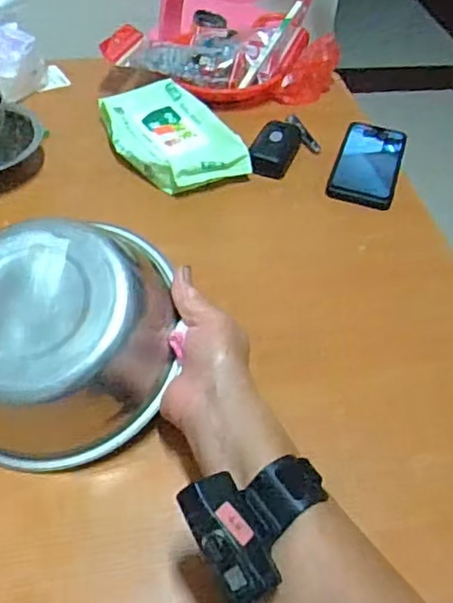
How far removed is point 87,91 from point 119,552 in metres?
0.642

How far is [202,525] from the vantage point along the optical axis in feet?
1.220

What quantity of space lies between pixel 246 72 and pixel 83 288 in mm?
534

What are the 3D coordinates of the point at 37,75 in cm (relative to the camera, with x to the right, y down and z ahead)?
(-25.5, -30.6, 83.0)

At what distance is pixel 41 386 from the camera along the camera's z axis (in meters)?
0.441

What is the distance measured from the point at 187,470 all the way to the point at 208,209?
1.078 feet

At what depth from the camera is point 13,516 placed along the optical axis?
0.458 meters

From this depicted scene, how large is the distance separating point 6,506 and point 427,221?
0.488 metres

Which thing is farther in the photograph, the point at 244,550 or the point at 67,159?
the point at 67,159

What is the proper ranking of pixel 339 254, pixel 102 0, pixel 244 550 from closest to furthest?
pixel 244 550 < pixel 339 254 < pixel 102 0

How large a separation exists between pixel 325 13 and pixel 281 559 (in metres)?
2.000

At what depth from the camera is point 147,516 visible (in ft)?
1.507

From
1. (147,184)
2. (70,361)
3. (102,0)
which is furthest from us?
(102,0)

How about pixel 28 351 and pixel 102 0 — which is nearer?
pixel 28 351

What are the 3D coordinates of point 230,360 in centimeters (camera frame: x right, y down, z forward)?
(0.3, 4.2, 45.8)

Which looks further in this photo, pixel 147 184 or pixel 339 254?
pixel 147 184

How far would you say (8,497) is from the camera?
1.529 ft

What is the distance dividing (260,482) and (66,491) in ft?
0.511

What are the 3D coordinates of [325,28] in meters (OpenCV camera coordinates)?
(0.333, -0.920, 2.045)

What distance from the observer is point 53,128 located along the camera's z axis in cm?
78.3

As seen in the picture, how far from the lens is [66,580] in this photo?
0.436m

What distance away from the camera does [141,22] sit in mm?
2000

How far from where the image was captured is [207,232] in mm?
704
